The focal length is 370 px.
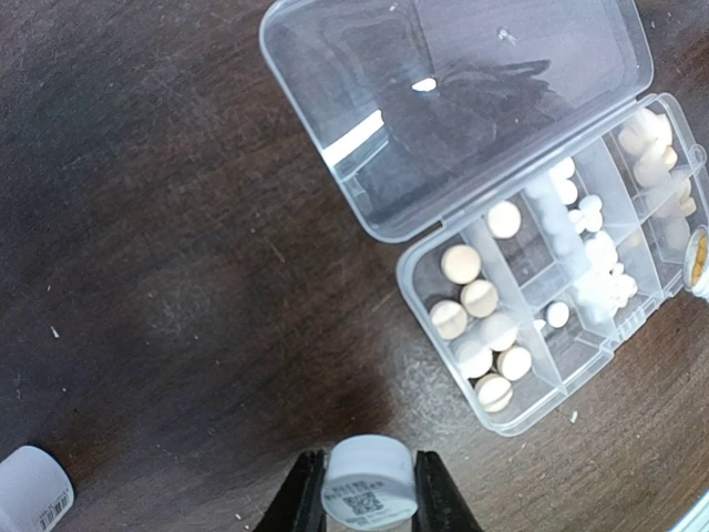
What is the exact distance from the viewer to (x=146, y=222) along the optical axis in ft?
0.330

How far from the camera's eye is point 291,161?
0.340 feet

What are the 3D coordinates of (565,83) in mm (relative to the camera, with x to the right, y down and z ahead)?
(73, -70, 109)

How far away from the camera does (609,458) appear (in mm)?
128

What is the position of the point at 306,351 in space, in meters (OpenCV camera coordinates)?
(-0.017, 0.022, 0.109)

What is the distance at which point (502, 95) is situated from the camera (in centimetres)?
10.8

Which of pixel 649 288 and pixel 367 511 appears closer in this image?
pixel 367 511

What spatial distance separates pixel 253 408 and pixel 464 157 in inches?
4.03

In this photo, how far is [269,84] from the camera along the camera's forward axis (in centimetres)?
10.0

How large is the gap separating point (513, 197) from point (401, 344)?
57mm

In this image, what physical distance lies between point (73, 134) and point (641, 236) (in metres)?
0.204

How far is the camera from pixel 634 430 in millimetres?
128

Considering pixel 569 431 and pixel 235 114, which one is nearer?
pixel 235 114

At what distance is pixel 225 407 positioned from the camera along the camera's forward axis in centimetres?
10.8

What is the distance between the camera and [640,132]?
0.100m

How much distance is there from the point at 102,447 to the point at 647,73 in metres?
0.267

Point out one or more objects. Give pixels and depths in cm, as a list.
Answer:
- smaller white bottle (369,482): 7.6 cm

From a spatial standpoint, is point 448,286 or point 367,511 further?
point 448,286
